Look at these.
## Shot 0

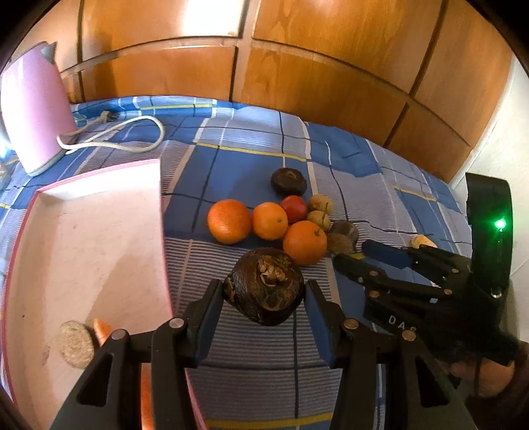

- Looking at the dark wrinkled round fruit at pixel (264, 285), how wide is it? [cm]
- 4.4 centimetres
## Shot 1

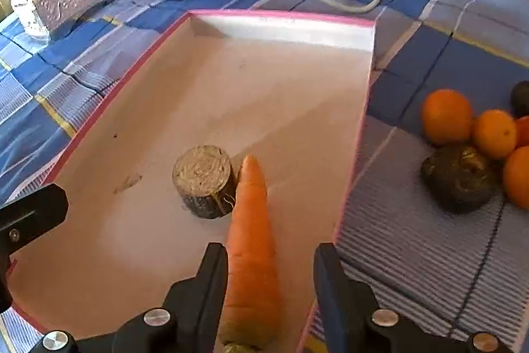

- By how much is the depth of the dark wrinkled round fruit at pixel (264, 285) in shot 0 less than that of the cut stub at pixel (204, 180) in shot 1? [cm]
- 7.8 centimetres
